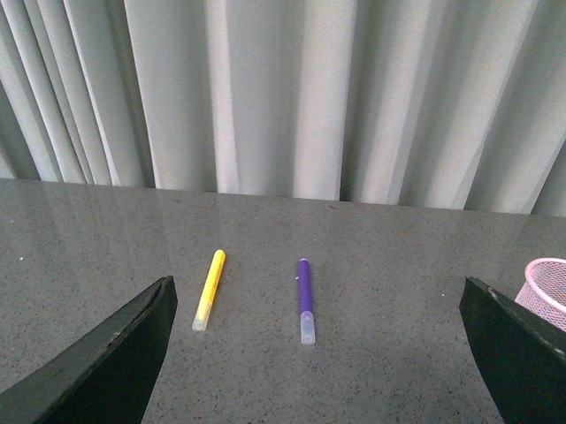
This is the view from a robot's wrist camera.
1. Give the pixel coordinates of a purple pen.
(305, 299)
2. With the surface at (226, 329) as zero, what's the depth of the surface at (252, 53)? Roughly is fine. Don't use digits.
Fifteen centimetres
